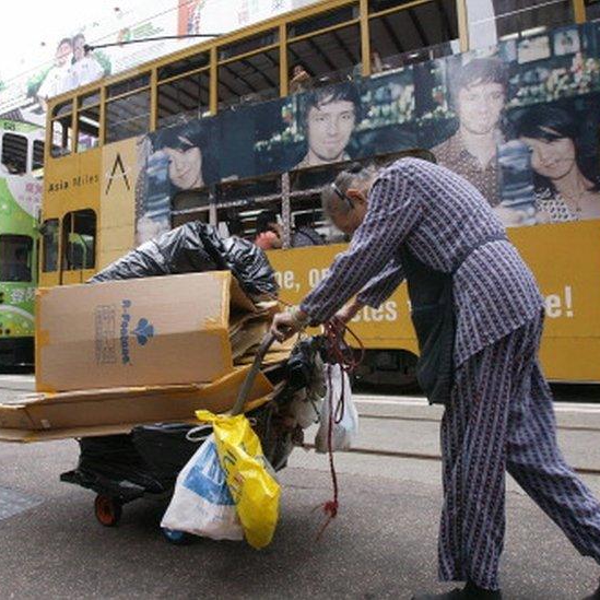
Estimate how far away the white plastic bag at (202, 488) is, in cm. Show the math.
Endpoints: (210, 435), (209, 539)
Actual size ≈ 31.6 cm
Size in the image = √((210 − 209)² + (539 − 435)²) = 104 px
Focal length ≈ 550 px
Depth = focal length × actual size ÷ size in the image = 550 × 31.6 ÷ 104 = 167.1 cm
